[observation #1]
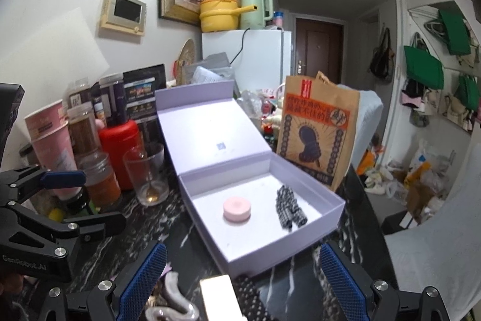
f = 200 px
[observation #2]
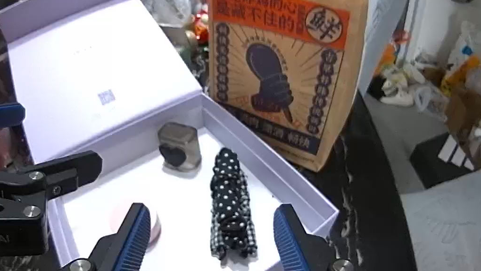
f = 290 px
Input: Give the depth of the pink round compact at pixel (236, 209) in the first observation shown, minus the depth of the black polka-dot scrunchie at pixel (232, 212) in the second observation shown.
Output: 110 mm.
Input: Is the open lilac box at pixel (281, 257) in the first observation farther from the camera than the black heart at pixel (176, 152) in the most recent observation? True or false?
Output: False.
